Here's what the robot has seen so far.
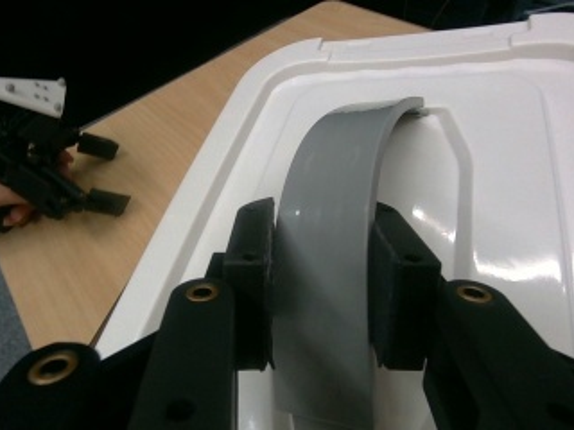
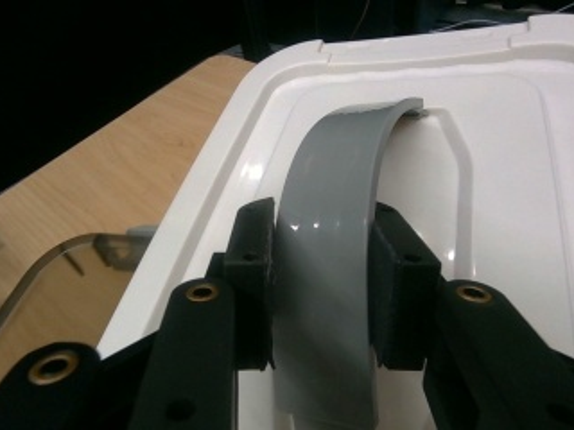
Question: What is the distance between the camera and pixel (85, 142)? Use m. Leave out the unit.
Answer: 0.541

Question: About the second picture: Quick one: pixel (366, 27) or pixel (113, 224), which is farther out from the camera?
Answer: pixel (366, 27)

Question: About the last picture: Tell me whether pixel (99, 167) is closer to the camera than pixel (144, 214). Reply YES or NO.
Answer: NO

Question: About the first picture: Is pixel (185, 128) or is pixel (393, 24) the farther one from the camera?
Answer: pixel (393, 24)

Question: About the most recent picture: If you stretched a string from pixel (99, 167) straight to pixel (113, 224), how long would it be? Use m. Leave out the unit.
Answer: 0.115

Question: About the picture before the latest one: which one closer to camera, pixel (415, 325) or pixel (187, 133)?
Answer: pixel (415, 325)

